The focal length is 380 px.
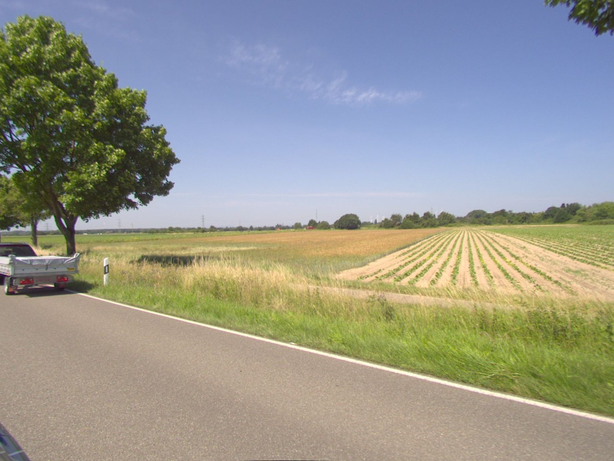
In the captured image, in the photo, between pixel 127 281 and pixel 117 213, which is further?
pixel 117 213

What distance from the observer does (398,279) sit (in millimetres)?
17605

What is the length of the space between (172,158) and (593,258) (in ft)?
94.5

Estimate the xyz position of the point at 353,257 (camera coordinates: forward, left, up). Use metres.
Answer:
(27.35, -3.28, -1.87)

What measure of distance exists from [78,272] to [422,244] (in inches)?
1806

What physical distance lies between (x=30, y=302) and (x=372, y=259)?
22.9 meters

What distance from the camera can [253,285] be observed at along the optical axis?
945 centimetres

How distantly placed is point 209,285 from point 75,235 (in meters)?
17.1

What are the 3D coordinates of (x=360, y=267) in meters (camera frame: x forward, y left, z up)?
(24.77, -3.39, -2.33)

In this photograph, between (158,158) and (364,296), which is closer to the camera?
(364,296)

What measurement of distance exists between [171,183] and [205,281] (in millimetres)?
14050

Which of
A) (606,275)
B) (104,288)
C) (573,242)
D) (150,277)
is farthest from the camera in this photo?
(573,242)

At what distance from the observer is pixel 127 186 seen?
18.5 m

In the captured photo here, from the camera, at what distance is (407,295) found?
13.2m

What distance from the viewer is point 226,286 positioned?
9.79 metres

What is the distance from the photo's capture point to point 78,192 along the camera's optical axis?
55.1ft

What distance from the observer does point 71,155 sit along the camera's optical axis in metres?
21.3

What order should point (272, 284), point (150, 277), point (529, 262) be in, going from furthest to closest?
point (529, 262), point (150, 277), point (272, 284)

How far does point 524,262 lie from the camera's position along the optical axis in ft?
85.3

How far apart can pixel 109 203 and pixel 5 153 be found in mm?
5189

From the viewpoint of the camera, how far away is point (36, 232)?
38.9m

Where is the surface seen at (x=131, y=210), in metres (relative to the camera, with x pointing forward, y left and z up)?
(19.49, 9.14, 0.99)

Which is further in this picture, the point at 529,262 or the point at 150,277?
the point at 529,262
